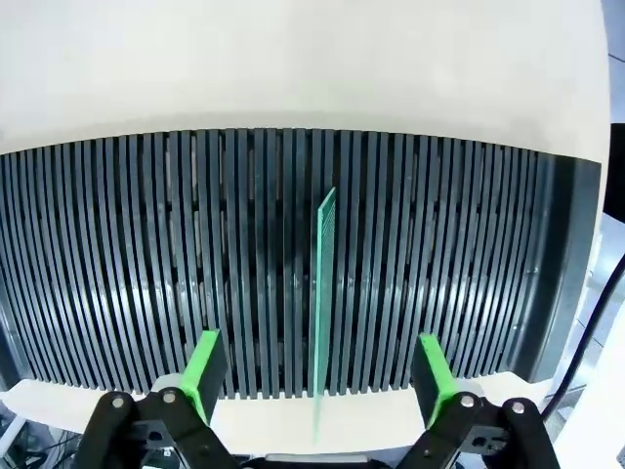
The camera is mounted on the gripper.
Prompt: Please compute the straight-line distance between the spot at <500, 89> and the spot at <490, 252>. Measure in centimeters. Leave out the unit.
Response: 11.8

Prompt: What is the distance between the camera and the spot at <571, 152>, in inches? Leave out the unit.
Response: 9.0

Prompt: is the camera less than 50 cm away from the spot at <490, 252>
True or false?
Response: true

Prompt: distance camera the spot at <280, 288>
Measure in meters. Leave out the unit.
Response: 0.211

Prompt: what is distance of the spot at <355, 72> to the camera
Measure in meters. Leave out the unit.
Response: 0.198

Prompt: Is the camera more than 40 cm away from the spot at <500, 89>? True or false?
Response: false

